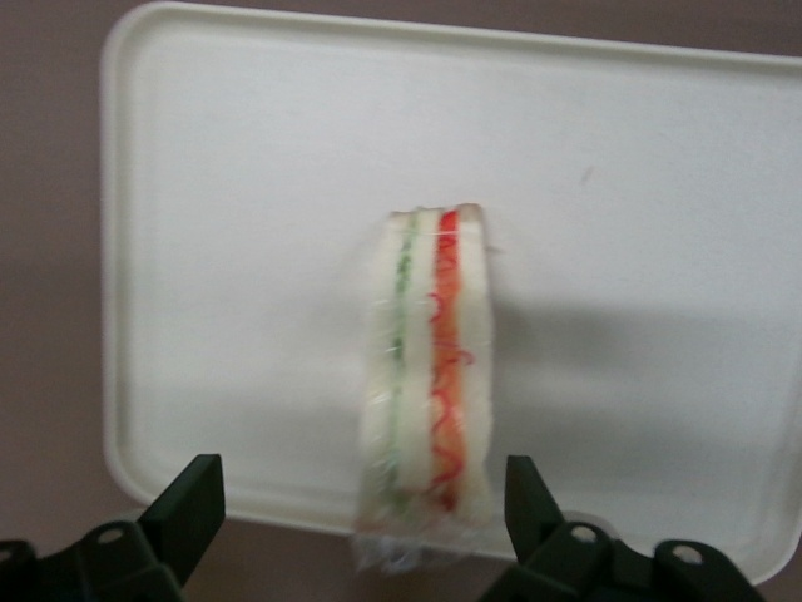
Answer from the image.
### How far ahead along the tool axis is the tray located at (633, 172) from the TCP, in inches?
Around 3.6in forward.

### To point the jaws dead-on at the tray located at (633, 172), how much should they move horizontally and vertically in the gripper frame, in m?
Move the gripper 0.124m right and 0.105m up.

